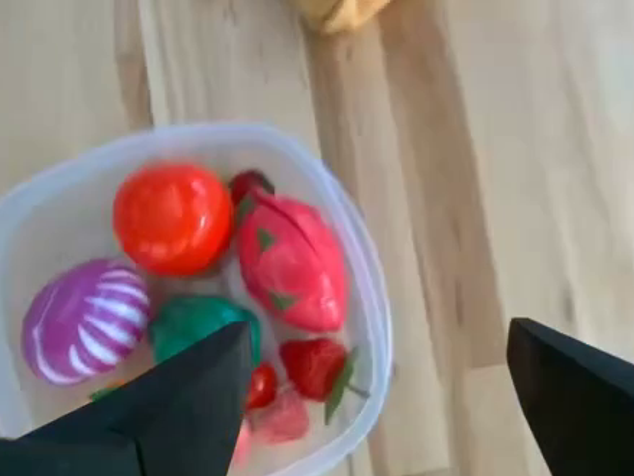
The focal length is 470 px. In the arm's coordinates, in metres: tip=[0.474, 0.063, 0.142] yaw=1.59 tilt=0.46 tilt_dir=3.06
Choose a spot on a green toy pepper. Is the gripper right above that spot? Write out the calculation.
Green toy pepper: at (192, 316)
Where the gripper would land: (347, 321)
Offset right in the image ≈ -0.069 m
Offset up in the image ≈ 0.003 m
Image right, in the arm's axes = (cos(yaw), sin(yaw)) = (cos(1.59), sin(1.59)) = (-0.019, 1.000)
Image up, in the arm's axes = (-sin(yaw), cos(yaw)) = (-1.000, -0.019)
Move = offset right × image right + offset up × image up = -0.069 × (-0.019, 1.000) + 0.003 × (-1.000, -0.019) = (-0.002, -0.069) m
Target = tip + move = (0.474, 0.063) + (-0.002, -0.069) = (0.472, -0.006) m
Length of the move = √((-0.002)² + (-0.069)²) = 0.069 m
Lined up (within 0.02 m)? 0.069 ≥ 0.02, so no
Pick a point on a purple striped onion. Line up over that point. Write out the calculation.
Purple striped onion: at (87, 317)
Where the gripper would land: (347, 321)
Offset right in the image ≈ -0.109 m
Offset up in the image ≈ 0.003 m
Image right, in the arm's axes = (cos(yaw), sin(yaw)) = (cos(1.59), sin(1.59)) = (-0.019, 1.000)
Image up, in the arm's axes = (-sin(yaw), cos(yaw)) = (-1.000, -0.019)
Move = offset right × image right + offset up × image up = -0.109 × (-0.019, 1.000) + 0.003 × (-1.000, -0.019) = (-0.001, -0.109) m
Target = tip + move = (0.474, 0.063) + (-0.001, -0.109) = (0.473, -0.046) m
Length of the move = √((-0.001)² + (-0.109)²) = 0.109 m
Lined up already (within 0.02 m)? 0.109 ≥ 0.02, so no
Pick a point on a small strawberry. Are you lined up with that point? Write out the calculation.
Small strawberry: at (318, 359)
Where the gripper would land: (347, 321)
Offset right in the image ≈ -0.015 m
Offset up in the image ≈ -0.016 m
Image right, in the arm's axes = (cos(yaw), sin(yaw)) = (cos(1.59), sin(1.59)) = (-0.019, 1.000)
Image up, in the arm's axes = (-sin(yaw), cos(yaw)) = (-1.000, -0.019)
Move = offset right × image right + offset up × image up = -0.015 × (-0.019, 1.000) + (-0.016) × (-1.000, -0.019) = (0.016, -0.015) m
Target = tip + move = (0.474, 0.063) + (0.016, -0.015) = (0.490, 0.048) m
Length of the move = √(0.016² + (-0.015)²) = 0.022 m
Lined up (within 0.02 m)? 0.022 ≥ 0.02, so no
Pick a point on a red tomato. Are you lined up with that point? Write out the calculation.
Red tomato: at (174, 206)
Where the gripper would land: (347, 321)
Offset right in the image ≈ -0.076 m
Offset up in the image ≈ 0.049 m
Image right, in the arm's axes = (cos(yaw), sin(yaw)) = (cos(1.59), sin(1.59)) = (-0.019, 1.000)
Image up, in the arm's axes = (-sin(yaw), cos(yaw)) = (-1.000, -0.019)
Move = offset right × image right + offset up × image up = -0.076 × (-0.019, 1.000) + 0.049 × (-1.000, -0.019) = (-0.048, -0.077) m
Target = tip + move = (0.474, 0.063) + (-0.048, -0.077) = (0.426, -0.014) m
Length of the move = √((-0.048)² + (-0.077)²) = 0.091 m
Lined up (within 0.02 m)? 0.091 ≥ 0.02, so no
